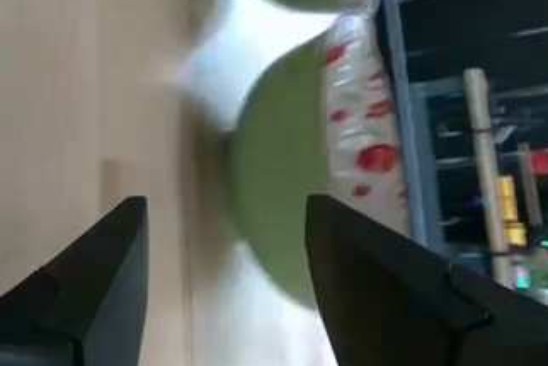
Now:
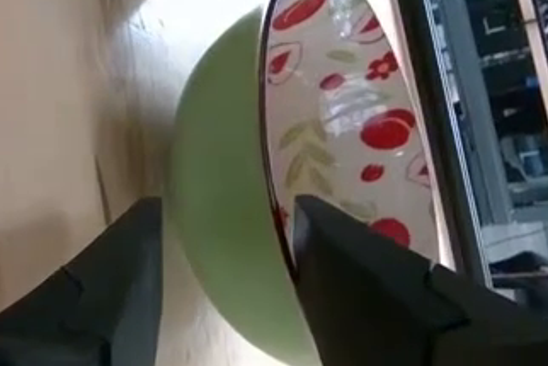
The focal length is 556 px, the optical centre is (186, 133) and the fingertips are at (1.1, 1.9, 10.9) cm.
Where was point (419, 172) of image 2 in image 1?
[399, 195]
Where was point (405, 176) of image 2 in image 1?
[388, 196]
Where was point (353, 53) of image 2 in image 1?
[358, 96]
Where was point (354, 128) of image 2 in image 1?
[353, 154]
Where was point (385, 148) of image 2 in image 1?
[374, 172]
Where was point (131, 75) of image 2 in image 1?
[201, 85]
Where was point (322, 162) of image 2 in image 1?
[325, 176]
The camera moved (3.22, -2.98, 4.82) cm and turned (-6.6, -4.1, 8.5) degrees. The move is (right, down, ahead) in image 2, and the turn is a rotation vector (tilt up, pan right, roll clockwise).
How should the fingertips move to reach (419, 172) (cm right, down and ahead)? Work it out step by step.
In image 1: (399, 195)
Lens distortion: small
Corrected for the turn = (399, 195) rotated by (6.6, 4.1, -8.5) degrees = (447, 96)
Shift in y = 96 − 172 = -76 px
Pixels from centre = 96 − 133 = -37 px
Depth = (focal length × move down − pixels from centre × move ahead) / shift = (556 × (-2.98) − (-37) × 4.82) / (-76) = (-1656.88 − (-178.34)) / (-76) = -1478.54 / (-76) = 19.5 cm
Right of the camera = (x − centre x) × depth / focal length = (419 − 186) × 19.5 / 556 = 8.2 cm
Down from the camera = (y − centre y) × depth / focal length = (172 − 133) × 19.5 / 556 = 1.4 cm
Offset = (right, down, depth) − fingertips = (8.2, 1.4, 19.5) − (1.1, 1.9, 10.9) = (7.1, -0.5, 8.6) cm
Between the fingers? no
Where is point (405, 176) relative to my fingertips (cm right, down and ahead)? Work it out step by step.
In image 1: (388, 196)
Lens distortion: small
Corrected for the turn = (388, 196) rotated by (6.6, 4.1, -8.5) degrees = (436, 99)
Shift in y = 99 − 176 = -77 px
Pixels from centre = 99 − 133 = -34 px
Depth = (focal length × move down − pixels from centre × move ahead) / shift = (556 × (-2.98) − (-34) × 4.82) / (-77) = (-1656.88 − (-163.88)) / (-77) = -1493 / (-77) = 19.4 cm
Right of the camera = (x − centre x) × depth / focal length = (405 − 186) × 19.4 / 556 = 7.6 cm
Down from the camera = (y − centre y) × depth / focal length = (176 − 133) × 19.4 / 556 = 1.5 cm
Offset = (right, down, depth) − fingertips = (7.6, 1.5, 19.4) − (1.1, 1.9, 10.9) = (6.5, -0.4, 8.5) cm
Between the fingers? no
